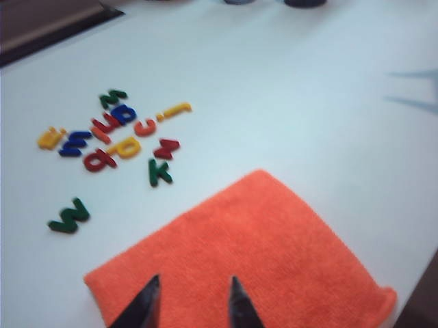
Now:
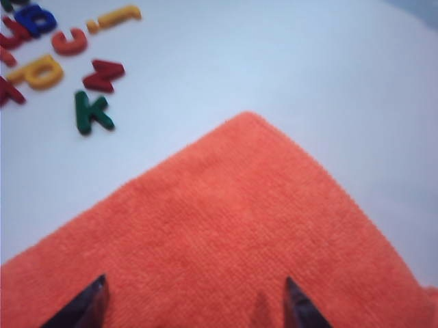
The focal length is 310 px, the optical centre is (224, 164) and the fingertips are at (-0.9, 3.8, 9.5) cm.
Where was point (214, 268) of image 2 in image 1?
[234, 264]
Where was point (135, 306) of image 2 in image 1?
[184, 287]
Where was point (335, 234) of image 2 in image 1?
[311, 244]
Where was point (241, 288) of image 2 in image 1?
[250, 276]
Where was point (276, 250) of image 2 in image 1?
[272, 253]
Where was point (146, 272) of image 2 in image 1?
[191, 268]
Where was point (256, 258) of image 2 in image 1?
[259, 258]
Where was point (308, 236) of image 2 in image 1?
[294, 245]
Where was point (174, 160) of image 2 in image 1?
[210, 200]
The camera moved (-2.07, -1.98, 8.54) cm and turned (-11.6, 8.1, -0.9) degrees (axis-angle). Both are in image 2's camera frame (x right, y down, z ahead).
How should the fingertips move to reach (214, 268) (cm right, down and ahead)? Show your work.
In image 1: (234, 264)
Lens distortion: small
Without the rotation = (234, 264) rotated by (11.6, -8.1, 0.9) degrees = (189, 198)
Shift in y = 198 − 268 = -70 px
Pixels from centre = 198 − 164 = 34 px
Depth = (focal length × move down − pixels from centre × move ahead) ÷ shift = (310 × (-1.98) − 34 × 8.54) ÷ (-70) = (-613.8 − 290.36) ÷ (-70) = -904.16 ÷ (-70) = 12.9 cm
Right of the camera = (x − centre x) × depth ÷ focal length = (214 − 224) × 12.9 ÷ 310 = -0.4 cm
Down from the camera = (y − centre y) × depth ÷ focal length = (268 − 164) × 12.9 ÷ 310 = 4.3 cm
From the fingertips = (right, down, depth) − fingertips = (-0.4, 4.3, 12.9) − (-0.9, 3.8, 9.5) = (0.5, 0.5, 3.4) cm
Between the fingers? no
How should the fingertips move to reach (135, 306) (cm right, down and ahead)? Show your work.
In image 1: (184, 287)
Lens distortion: small
Without the rotation = (184, 287) rotated by (11.6, -8.1, 0.9) degrees = (140, 220)
Shift in y = 220 − 306 = -86 px
Pixels from centre = 220 − 164 = 56 px
Depth = (focal length × move down − pixels from centre × move ahead) ÷ shift = (310 × (-1.98) − 56 × 8.54) ÷ (-86) = (-613.8 − 478.24) ÷ (-86) = -1092.04 ÷ (-86) = 12.7 cm
Right of the camera = (x − centre x) × depth ÷ focal length = (135 − 224) × 12.7 ÷ 310 = -3.6 cm
Down from the camera = (y − centre y) × depth ÷ focal length = (306 − 164) × 12.7 ÷ 310 = 5.8 cm
From the fingertips = (right, down, depth) − fingertips = (-3.6, 5.8, 12.7) − (-0.9, 3.8, 9.5) = (-2.7, 2.0, 3.2) cm
Between the fingers? no
